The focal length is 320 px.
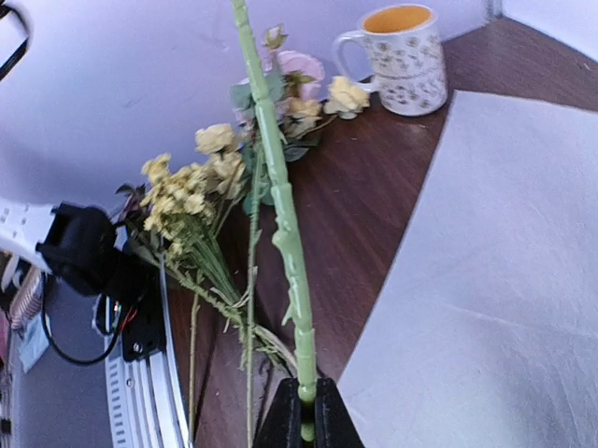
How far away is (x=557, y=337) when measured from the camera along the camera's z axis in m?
0.181

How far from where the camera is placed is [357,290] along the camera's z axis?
276 millimetres

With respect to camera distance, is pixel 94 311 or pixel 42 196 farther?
pixel 42 196

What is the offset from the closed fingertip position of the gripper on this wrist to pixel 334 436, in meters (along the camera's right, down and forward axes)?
(0.005, -0.006, -0.032)

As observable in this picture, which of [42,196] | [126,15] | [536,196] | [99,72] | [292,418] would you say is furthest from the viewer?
[42,196]

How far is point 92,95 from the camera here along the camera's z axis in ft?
1.248

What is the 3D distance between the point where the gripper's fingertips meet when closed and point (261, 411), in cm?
19.5

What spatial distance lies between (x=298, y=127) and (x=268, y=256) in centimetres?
18.5

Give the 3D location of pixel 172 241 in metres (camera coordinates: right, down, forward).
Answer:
(-0.156, 0.023, 0.355)

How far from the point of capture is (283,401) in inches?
2.97

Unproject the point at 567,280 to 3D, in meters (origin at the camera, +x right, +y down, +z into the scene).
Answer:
(0.221, 0.049, 0.198)

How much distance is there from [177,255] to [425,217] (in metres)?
0.268

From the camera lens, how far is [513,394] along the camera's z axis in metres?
0.176

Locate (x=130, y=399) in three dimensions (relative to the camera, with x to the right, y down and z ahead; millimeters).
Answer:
(-204, 209, 294)

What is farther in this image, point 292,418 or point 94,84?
point 94,84

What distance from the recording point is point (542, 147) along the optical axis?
0.269m

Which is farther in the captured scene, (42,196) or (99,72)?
(42,196)

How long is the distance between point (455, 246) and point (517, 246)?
5.8cm

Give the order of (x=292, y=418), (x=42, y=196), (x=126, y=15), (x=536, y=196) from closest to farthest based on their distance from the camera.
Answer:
(x=292, y=418) → (x=536, y=196) → (x=126, y=15) → (x=42, y=196)

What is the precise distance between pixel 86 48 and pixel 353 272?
1.517ft

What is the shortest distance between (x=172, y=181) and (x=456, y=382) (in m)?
0.338

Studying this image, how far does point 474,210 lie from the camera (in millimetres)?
269

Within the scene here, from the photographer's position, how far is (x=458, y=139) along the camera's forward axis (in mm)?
319

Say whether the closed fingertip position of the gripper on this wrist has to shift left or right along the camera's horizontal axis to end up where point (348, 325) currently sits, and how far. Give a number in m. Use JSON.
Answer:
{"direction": "right", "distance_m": 0.037}

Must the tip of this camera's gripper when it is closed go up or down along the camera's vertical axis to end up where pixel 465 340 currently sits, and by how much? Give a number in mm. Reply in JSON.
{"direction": "down", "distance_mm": 38}

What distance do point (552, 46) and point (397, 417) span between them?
1.812ft

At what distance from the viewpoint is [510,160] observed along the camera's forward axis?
27.8 cm
